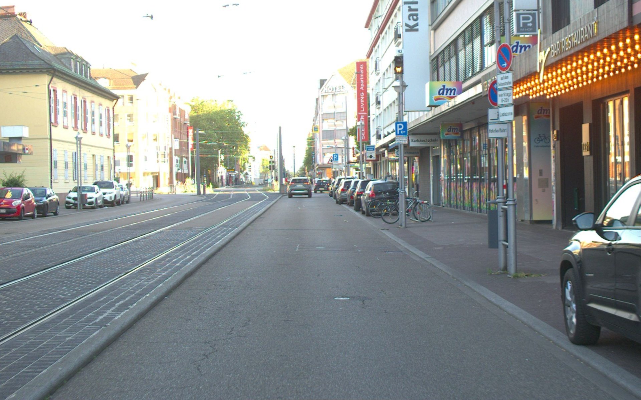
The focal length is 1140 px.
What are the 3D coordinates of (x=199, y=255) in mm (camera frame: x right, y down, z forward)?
(-2171, 1084, 20934)

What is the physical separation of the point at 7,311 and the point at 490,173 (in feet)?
99.9

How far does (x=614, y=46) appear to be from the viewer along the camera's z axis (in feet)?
59.2

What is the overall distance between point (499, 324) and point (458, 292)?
3263mm

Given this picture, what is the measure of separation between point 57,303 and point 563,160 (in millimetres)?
18322

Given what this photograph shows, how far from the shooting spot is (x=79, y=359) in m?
9.01

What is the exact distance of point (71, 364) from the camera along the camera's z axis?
8720 mm

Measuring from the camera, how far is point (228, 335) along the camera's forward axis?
10947 millimetres

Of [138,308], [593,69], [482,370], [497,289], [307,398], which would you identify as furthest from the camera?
[593,69]

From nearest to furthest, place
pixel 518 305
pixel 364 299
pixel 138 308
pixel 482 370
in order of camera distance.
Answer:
pixel 482 370, pixel 138 308, pixel 518 305, pixel 364 299

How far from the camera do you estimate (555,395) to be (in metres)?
8.05

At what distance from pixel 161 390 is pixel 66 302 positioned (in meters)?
5.66

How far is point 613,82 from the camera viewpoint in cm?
2413

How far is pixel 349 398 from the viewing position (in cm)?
792

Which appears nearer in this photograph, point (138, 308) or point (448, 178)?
point (138, 308)

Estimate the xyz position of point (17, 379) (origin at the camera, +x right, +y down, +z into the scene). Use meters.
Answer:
(-2.15, 1.31, 8.19)

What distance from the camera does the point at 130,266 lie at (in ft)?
61.3

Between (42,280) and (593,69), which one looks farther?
(593,69)

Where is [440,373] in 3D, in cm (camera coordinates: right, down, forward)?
(95, 138, 895)

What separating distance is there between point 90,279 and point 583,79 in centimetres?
1244

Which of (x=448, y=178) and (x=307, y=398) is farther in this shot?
(x=448, y=178)

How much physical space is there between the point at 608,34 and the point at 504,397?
10.8 m

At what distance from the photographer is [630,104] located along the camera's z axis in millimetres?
23721
